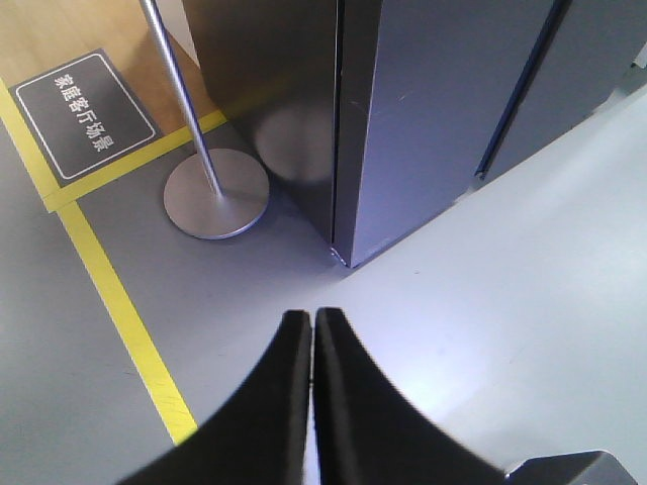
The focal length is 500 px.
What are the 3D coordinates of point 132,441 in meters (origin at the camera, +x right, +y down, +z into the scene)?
(-0.360, 0.447, 1.039)

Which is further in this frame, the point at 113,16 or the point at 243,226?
the point at 113,16

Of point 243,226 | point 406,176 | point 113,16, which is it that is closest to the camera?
point 406,176

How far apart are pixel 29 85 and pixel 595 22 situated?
1501mm

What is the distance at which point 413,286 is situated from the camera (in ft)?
3.840

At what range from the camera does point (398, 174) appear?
2.981 ft

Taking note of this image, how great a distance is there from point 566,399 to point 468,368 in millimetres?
200

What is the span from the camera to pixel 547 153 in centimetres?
133.4

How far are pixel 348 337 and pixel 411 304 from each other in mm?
1089

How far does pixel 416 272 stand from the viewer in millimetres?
1187

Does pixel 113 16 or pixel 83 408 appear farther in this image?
pixel 113 16

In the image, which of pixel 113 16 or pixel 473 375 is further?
pixel 113 16

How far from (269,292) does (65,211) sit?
586 millimetres

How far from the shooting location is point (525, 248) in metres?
1.206

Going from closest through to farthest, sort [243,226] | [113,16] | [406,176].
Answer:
[406,176], [243,226], [113,16]

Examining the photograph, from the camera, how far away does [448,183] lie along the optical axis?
1.105 metres

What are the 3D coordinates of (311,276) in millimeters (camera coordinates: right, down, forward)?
(8, 127, 1191)

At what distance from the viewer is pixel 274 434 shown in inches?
2.71

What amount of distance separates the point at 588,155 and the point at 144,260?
1.177 m

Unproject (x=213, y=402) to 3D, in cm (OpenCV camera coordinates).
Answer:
(-20.0, 38.0, 106.7)

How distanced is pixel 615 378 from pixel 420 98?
2.503 ft

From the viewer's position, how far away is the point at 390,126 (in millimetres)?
763

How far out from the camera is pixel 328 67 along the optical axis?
0.713 metres
